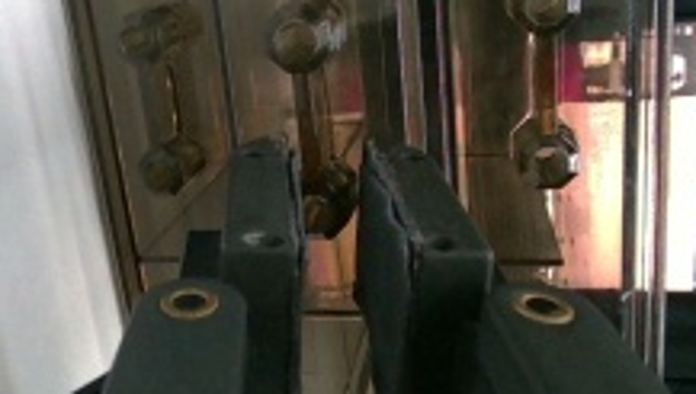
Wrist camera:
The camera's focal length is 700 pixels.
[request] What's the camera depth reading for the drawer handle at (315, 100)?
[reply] 0.11 m
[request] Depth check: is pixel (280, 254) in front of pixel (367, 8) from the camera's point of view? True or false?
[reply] true
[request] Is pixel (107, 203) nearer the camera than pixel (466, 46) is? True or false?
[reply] false
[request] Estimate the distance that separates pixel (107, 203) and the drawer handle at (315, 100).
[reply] 0.05 m
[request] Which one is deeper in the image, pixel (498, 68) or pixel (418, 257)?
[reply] pixel (498, 68)
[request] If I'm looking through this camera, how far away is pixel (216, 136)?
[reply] 0.12 m
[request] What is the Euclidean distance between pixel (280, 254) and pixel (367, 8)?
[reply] 0.04 m
